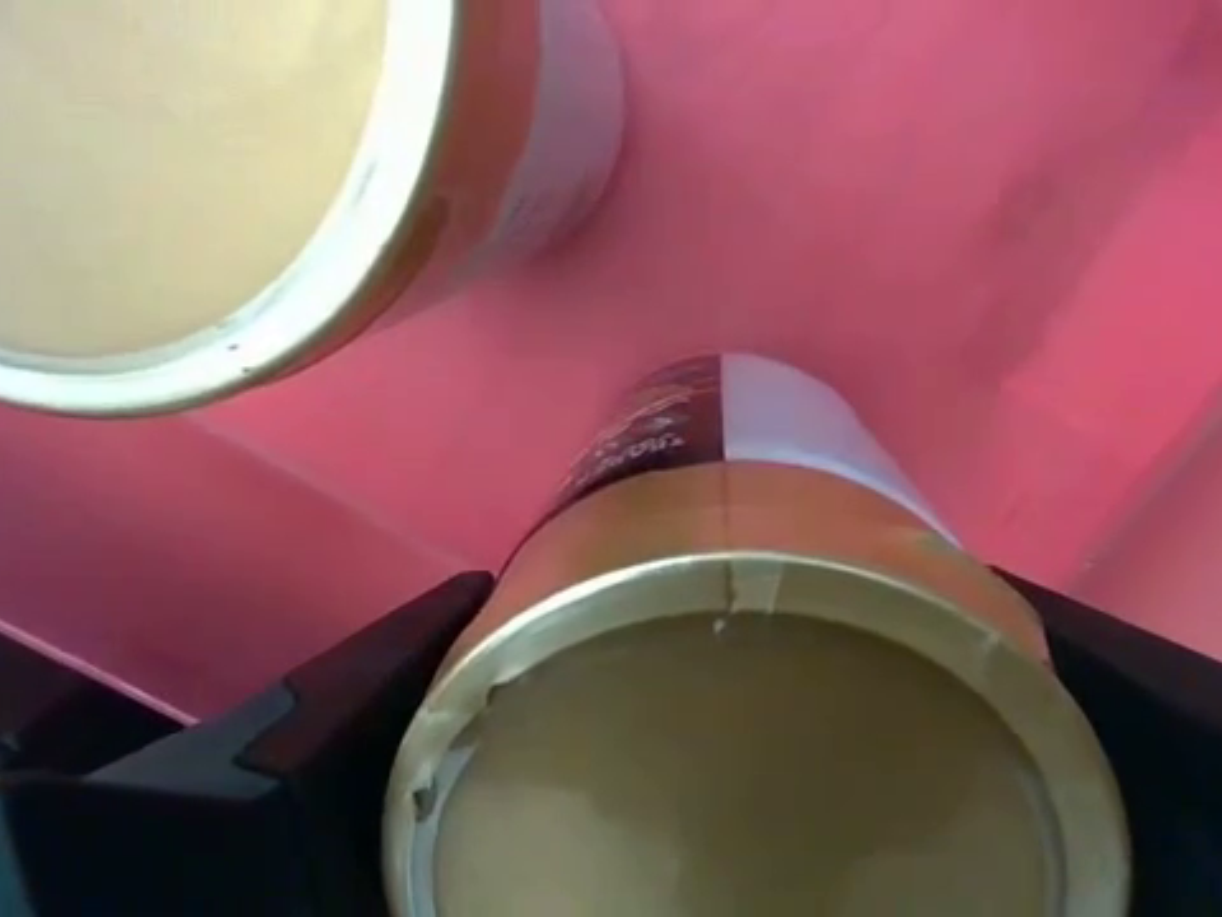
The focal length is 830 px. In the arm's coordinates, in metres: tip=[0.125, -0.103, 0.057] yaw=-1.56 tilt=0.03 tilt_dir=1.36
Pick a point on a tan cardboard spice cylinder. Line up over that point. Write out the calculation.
Tan cardboard spice cylinder: pixel (752, 724)
Spot straight below the gripper: (714, 610)
Gap right in the image ≈ 0.000 m
Gap up in the image ≈ 0.013 m, ignoring height (the point only appears below the landing spot because of the viewpoint)
Image right, in the arm's axes = (cos(yaw), sin(yaw)) = (cos(-1.56), sin(-1.56)) = (0.011, -1.000)
Image up, in the arm's axes = (-sin(yaw), cos(yaw)) = (1.000, 0.011)
Move = gap right * image right + gap up * image up = 0.000 * (0.011, -1.000) + 0.013 * (1.000, 0.011) = (0.013, 0.000) m
Target = tip + move = (0.125, -0.103) + (0.013, 0.000) = (0.138, -0.103) m
Distance to move = sqrt(0.013^2 + 0.000^2) = 0.013 m
Lined up before the move (within 0.02 m)? 0.013 < 0.02, so yes
